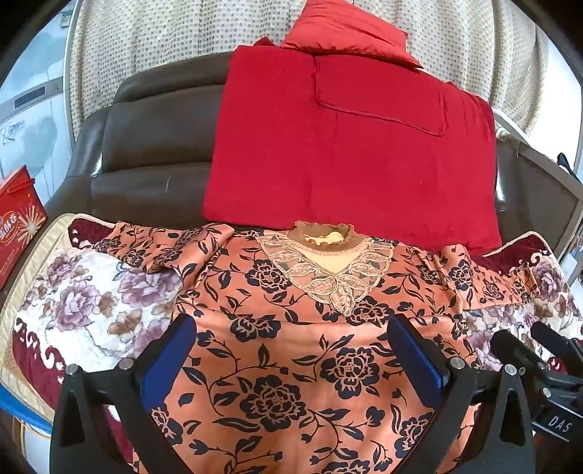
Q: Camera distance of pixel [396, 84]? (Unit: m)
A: 0.416 metres
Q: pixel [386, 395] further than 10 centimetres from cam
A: Yes
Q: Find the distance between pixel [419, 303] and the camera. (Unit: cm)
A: 31.7 centimetres
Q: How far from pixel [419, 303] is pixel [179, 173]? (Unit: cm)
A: 56.1 centimetres
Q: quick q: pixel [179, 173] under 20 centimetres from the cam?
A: No
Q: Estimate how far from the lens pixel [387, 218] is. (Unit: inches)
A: 18.7 inches
